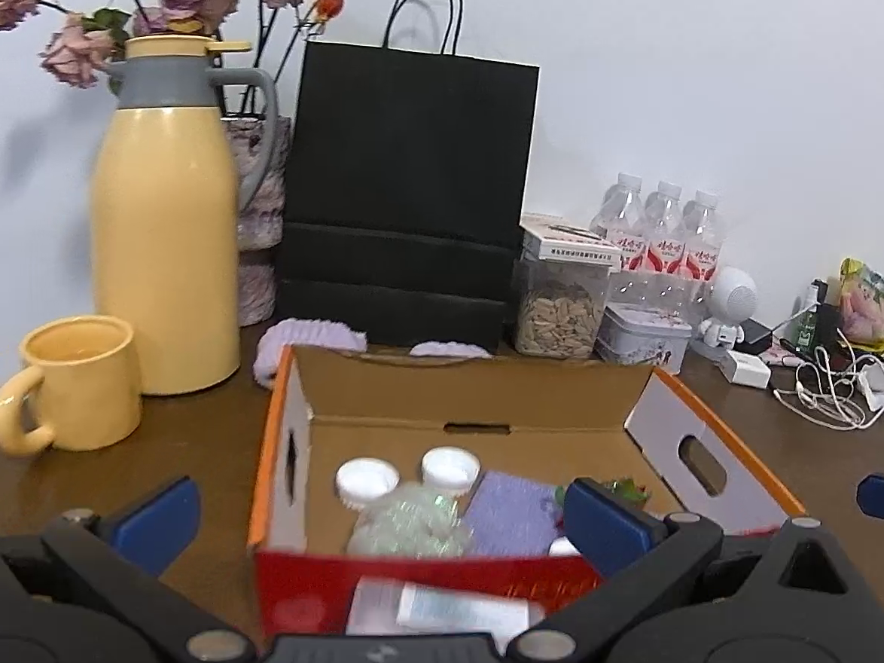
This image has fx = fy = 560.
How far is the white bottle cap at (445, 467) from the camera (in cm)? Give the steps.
Actual size ≈ 4.1 cm
Endpoints: (422, 457), (475, 480)
Size in pixels = √((475 − 422)² + (480 − 457)²) = 58 px
Depth = focal length × actual size ÷ size in pixels = 560 × 4.1 ÷ 58 = 39.6 cm
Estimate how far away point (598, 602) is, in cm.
6.7
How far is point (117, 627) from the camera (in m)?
0.056
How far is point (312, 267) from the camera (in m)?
0.601
